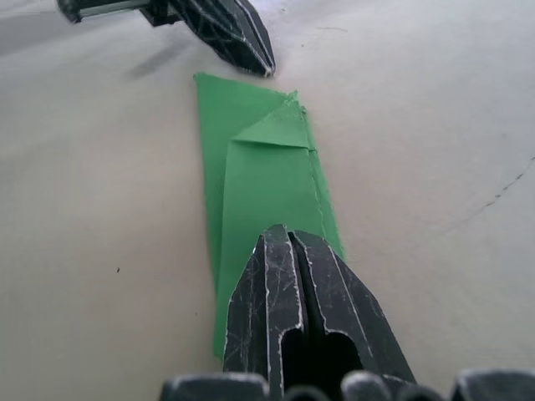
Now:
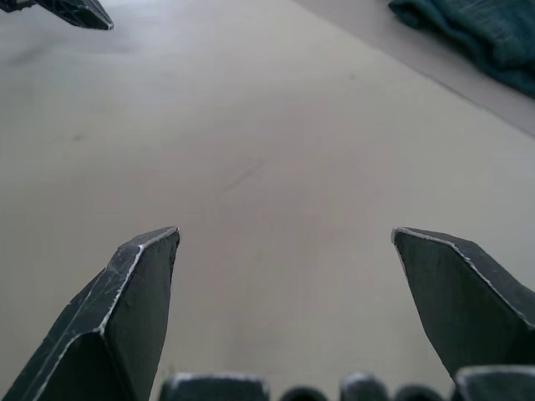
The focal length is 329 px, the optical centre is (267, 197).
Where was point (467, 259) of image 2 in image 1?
on the gripper
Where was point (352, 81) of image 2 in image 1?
out of view
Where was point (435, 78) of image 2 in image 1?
out of view
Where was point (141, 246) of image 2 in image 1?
on the gripper
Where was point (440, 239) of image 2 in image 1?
on the gripper
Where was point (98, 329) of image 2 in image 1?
on the gripper
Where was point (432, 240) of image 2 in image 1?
on the gripper
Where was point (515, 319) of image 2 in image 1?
on the gripper
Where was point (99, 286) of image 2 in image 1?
on the gripper
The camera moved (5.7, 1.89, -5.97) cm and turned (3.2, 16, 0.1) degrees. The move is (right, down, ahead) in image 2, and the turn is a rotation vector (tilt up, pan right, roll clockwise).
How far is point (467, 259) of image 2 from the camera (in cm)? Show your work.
Match in image 1: it moves with the camera, so can't triangulate
Depth ~ 7.0 cm
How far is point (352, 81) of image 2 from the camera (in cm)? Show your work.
Match in image 1: out of view, so can't triangulate
Depth ~ 28.9 cm
